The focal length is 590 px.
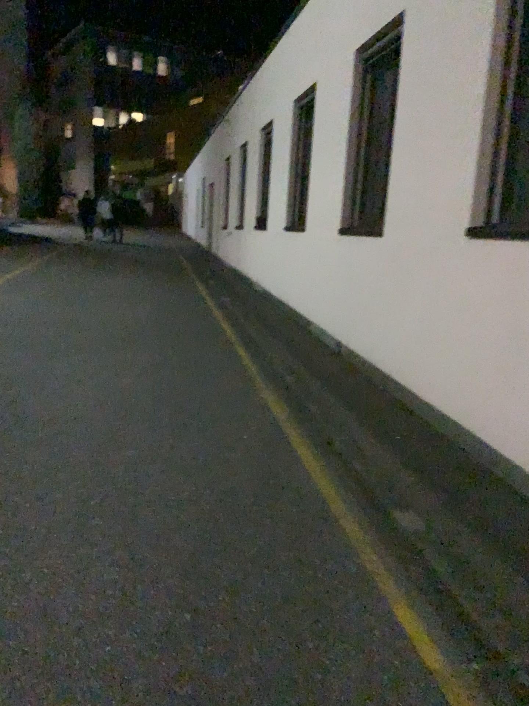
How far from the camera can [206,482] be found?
301 centimetres

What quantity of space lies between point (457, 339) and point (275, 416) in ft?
4.30

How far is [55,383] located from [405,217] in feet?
9.53

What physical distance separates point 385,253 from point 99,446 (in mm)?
2859

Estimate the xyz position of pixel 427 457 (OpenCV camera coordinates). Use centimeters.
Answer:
(96, 66, 346)

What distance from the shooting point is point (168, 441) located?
3469 millimetres

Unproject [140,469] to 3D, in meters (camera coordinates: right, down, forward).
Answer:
(-0.64, 0.65, 3.07)

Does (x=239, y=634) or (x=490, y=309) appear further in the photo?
(x=490, y=309)

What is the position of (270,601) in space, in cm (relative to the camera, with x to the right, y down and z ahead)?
(2, 93, 213)

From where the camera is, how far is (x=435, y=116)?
4133 millimetres

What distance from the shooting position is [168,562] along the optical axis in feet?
7.54

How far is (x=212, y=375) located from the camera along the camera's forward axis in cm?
484

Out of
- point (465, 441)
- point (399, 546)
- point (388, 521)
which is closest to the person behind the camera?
point (399, 546)

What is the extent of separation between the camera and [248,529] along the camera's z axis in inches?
102

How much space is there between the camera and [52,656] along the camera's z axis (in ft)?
5.82

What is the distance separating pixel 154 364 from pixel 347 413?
1.74 metres

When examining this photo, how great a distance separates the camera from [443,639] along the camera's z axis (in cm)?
203

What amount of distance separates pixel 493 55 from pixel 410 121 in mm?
1116

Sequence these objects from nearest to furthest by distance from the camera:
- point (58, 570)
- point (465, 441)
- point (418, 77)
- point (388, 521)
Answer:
1. point (58, 570)
2. point (388, 521)
3. point (465, 441)
4. point (418, 77)

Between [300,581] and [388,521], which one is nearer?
[300,581]

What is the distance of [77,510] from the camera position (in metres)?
2.60

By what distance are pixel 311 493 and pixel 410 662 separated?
1.15 meters
